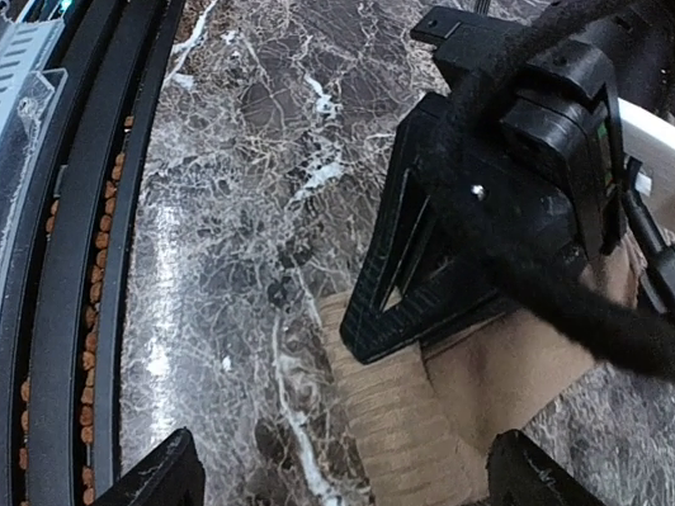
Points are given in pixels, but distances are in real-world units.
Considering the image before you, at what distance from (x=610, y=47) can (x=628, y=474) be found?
17.4cm

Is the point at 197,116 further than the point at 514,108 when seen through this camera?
Yes

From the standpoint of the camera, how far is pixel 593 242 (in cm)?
12.1

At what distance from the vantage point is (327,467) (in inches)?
5.56

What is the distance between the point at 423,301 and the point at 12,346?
0.16 m

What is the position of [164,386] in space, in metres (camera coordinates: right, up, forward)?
(-0.063, -0.049, 0.146)

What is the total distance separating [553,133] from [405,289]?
0.245ft

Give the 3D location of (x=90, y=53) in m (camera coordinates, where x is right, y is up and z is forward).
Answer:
(-0.145, 0.114, 0.207)

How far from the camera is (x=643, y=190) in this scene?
0.355ft

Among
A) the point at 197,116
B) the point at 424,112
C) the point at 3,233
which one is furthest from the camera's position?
the point at 197,116

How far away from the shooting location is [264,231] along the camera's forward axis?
17.5 cm

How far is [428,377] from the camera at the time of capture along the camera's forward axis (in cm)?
15.1

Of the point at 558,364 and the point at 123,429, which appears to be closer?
the point at 123,429

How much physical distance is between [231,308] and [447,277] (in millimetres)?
83

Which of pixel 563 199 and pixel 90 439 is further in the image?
pixel 90 439

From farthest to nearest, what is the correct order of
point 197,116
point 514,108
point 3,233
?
point 197,116 → point 3,233 → point 514,108

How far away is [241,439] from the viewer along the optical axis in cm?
14.2

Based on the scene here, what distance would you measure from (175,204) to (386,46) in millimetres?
149

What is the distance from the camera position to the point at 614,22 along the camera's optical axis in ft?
0.34

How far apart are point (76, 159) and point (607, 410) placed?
269 millimetres

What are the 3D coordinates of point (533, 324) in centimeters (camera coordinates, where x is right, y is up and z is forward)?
(8.1, -3.0, 16.6)

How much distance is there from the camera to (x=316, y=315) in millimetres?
163

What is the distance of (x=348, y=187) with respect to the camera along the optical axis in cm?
18.8
